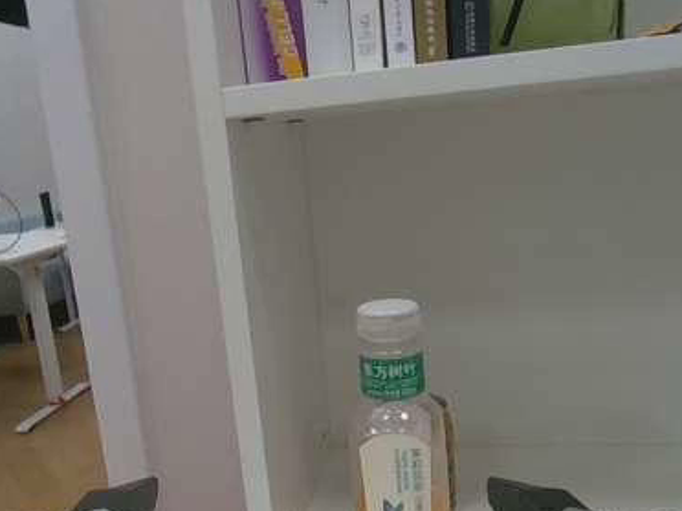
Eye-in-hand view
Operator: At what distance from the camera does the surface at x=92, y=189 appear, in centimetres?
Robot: Maybe 72.0cm.
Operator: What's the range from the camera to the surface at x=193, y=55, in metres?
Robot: Its depth is about 0.443m.
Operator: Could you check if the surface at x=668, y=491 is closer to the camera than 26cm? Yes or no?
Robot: no
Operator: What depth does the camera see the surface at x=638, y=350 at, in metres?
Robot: 0.671m, roughly.
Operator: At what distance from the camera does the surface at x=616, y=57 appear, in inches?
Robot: Around 16.2in.
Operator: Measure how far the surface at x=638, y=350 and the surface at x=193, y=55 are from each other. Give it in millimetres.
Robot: About 474mm apart.
